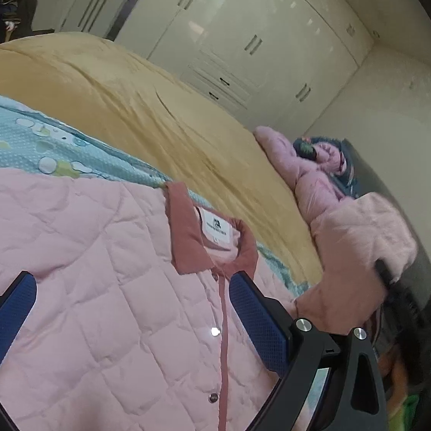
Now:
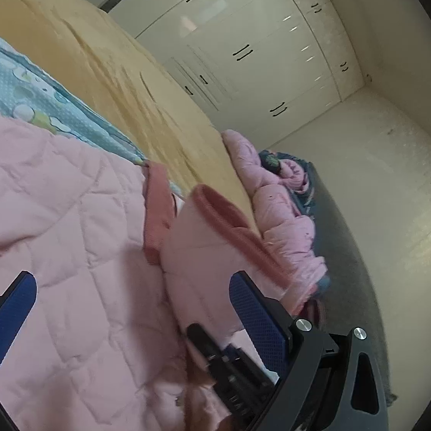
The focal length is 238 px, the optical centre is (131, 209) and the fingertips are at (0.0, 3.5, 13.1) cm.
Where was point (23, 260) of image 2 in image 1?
[58, 284]
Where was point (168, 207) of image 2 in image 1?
[193, 221]
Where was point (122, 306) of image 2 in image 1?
[152, 314]
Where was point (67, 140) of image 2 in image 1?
[88, 181]
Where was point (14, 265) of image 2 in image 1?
[50, 288]
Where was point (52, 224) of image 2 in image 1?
[80, 253]
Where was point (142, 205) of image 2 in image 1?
[166, 224]
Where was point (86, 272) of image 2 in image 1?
[116, 289]
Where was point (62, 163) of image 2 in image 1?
[85, 202]
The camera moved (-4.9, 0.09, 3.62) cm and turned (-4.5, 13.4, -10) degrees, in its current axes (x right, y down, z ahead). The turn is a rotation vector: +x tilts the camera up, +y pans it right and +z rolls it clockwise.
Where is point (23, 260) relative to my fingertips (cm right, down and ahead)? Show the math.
Same point in image 1: (58, 284)
Lens distortion: large, but it mostly cancels out here
With the camera's turn undone = (58, 284) rotated by (4.5, -13.4, 10) degrees = (-18, 251)
Disparity in x = -18 − 23 = -41 px
Pixels from centre = -18 − 131 = -149 px
Depth = (focal length × move right − pixels from centre × move ahead) ÷ disparity = (238 × (-4.9) − (-149) × 3.62) ÷ (-41) = (-1166.2 − (-539.38)) ÷ (-41) = -626.82 ÷ (-41) = 15.3 cm
Right of the camera ≈ -7.6 cm
Down from the camera ≈ 3.6 cm
From the fingertips = (right, down, depth) − fingertips = (-7.6, 3.6, 15.3) − (0.0, 3.5, 13.1) = (-7.6, 0.1, 2.2) cm
Would closing now pinch that exact spot? no
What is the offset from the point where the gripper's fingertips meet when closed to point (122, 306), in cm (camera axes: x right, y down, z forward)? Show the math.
Same point in image 1: (152, 314)
Lens distortion: small
With the camera's turn undone = (152, 314) rotated by (4.5, -13.4, 10) degrees = (80, 291)
Disparity in x = 80 − 122 = -42 px
Pixels from centre = 80 − 131 = -51 px
Depth = (focal length × move right − pixels from centre × move ahead) ÷ disparity = (238 × (-4.9) − (-51) × 3.62) ÷ (-42) = (-1166.2 − (-184.62)) ÷ (-42) = -981.58 ÷ (-42) = 23.4 cm
Right of the camera ≈ -0.9 cm
Down from the camera ≈ 10.2 cm
From the fingertips = (right, down, depth) − fingertips = (-0.9, 10.2, 23.4) − (0.0, 3.5, 13.1) = (-0.9, 6.7, 10.3) cm
Would closing now pinch that exact spot? no
